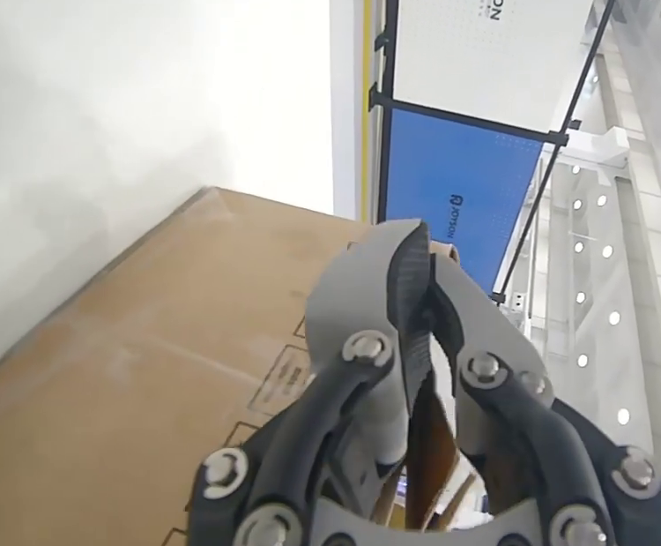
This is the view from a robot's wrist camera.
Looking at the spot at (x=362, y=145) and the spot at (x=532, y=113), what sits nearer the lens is the spot at (x=532, y=113).
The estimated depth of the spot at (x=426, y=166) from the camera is 261 centimetres.
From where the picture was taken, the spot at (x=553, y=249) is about 933 centimetres away.
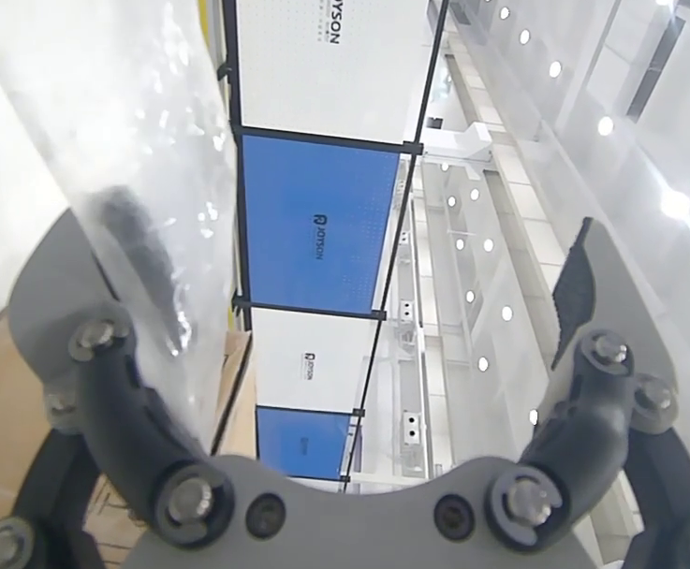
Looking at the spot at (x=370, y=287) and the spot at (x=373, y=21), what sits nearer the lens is the spot at (x=373, y=21).
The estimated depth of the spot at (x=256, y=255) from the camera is 311 centimetres.
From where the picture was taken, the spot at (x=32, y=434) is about 24 centimetres away.
